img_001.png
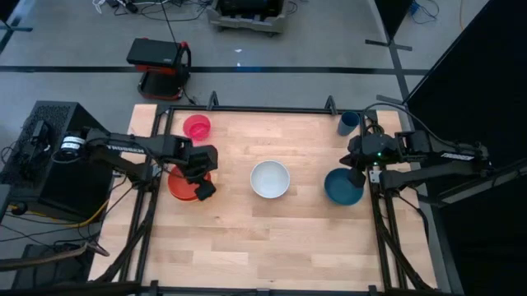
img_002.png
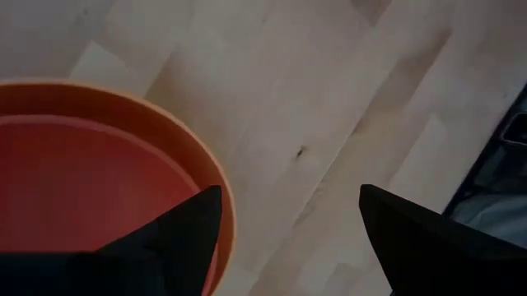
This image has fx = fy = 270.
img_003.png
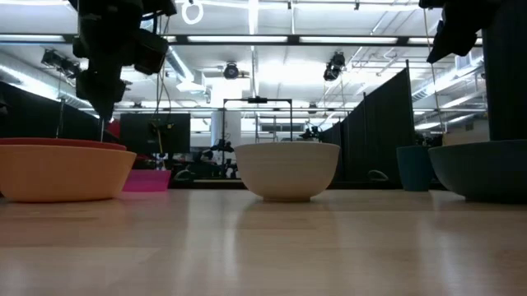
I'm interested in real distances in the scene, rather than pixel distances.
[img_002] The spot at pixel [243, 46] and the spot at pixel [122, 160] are 113 mm apart.
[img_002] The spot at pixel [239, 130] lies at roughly 208 mm from the camera.
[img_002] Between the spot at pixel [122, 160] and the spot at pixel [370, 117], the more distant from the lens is the spot at pixel [370, 117].
